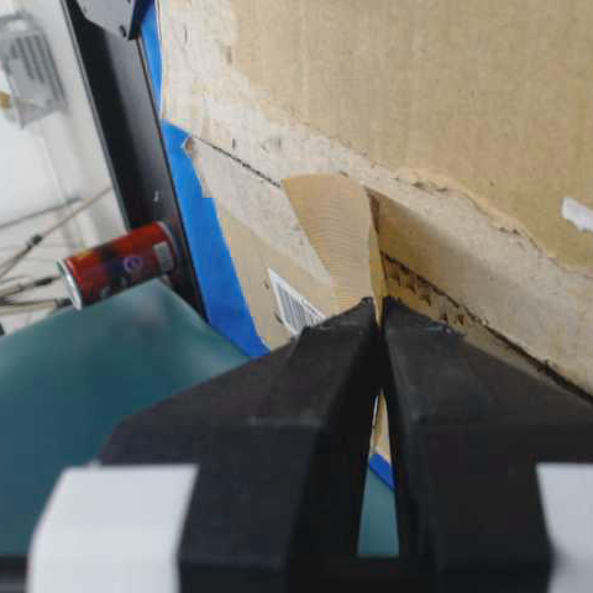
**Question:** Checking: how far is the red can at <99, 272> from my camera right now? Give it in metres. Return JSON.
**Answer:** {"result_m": 0.775}

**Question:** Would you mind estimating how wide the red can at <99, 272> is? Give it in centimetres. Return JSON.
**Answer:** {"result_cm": 5.0}

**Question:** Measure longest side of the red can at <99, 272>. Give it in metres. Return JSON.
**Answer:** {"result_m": 0.111}

